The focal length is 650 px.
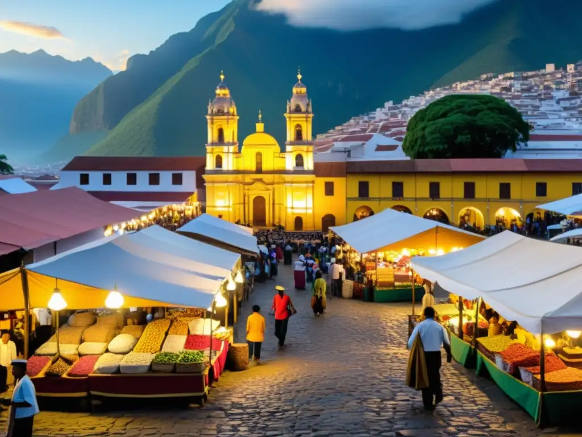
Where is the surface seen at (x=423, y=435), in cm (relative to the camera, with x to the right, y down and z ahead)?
(146, 238, 718)

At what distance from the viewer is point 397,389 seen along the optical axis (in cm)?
915

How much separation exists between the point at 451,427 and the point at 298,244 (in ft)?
86.0

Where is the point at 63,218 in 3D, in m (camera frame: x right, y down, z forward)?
(-7.17, 0.01, 20.66)

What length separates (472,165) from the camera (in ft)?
144

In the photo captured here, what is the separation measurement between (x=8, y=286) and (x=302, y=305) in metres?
9.88

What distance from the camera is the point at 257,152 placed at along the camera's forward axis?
163ft

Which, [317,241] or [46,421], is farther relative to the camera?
[317,241]

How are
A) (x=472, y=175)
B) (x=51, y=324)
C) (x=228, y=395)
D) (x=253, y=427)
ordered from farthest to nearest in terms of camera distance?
(x=472, y=175) > (x=51, y=324) > (x=228, y=395) > (x=253, y=427)

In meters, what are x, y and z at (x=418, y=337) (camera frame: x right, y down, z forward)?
(1.61, 1.50, 8.29)

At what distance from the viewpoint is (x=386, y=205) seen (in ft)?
148

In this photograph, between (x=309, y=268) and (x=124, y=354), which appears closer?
(x=124, y=354)

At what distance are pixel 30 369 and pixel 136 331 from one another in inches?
79.5

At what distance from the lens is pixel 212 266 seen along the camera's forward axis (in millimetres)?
11984

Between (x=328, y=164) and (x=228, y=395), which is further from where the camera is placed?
(x=328, y=164)

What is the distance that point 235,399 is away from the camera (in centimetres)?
898

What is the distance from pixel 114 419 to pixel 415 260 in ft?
23.4

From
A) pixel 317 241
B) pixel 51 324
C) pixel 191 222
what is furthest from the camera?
pixel 317 241

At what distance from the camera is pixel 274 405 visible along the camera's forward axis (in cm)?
846

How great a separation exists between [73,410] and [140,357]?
1060 mm

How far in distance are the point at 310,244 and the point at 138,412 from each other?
23343 millimetres

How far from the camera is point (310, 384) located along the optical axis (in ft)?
30.9

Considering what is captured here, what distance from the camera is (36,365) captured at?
894 centimetres
